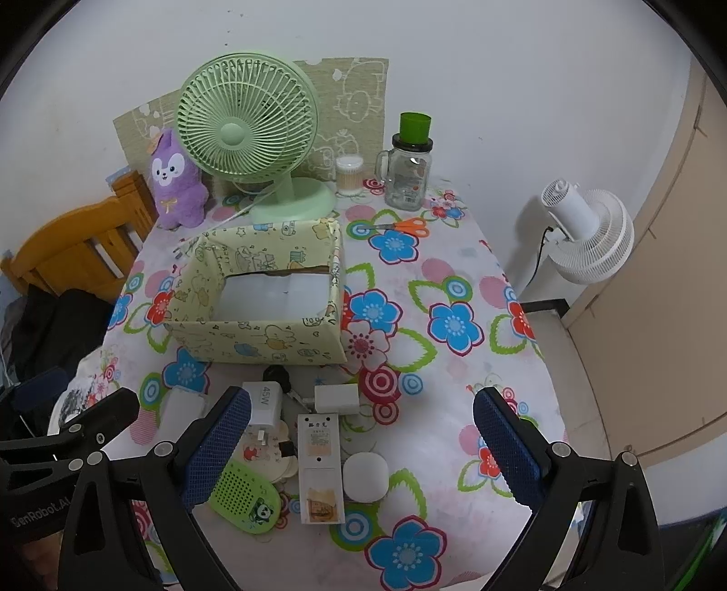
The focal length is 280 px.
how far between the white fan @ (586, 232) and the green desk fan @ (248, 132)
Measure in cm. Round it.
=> My estimate is 76 cm.
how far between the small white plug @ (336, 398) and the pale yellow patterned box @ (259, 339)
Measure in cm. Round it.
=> My estimate is 10 cm.
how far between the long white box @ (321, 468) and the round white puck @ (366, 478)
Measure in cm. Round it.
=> My estimate is 5 cm.
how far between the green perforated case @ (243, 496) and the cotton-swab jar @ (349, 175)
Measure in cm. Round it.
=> My estimate is 55 cm.
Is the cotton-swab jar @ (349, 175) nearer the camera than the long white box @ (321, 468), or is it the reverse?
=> Looks like the long white box.
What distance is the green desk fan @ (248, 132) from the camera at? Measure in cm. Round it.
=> 28 cm.
